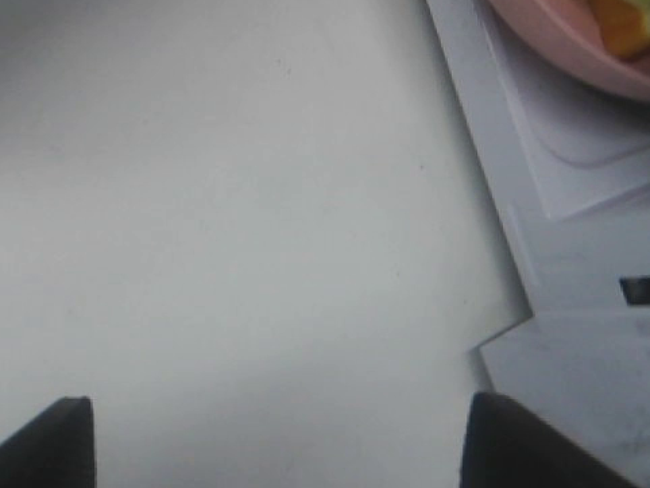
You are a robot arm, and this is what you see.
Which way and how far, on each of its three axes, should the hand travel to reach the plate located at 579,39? 113 millimetres right, then 62 millimetres up, then 161 millimetres forward.
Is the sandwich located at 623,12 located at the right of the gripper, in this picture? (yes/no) Yes.
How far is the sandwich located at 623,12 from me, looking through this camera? 286 millimetres.
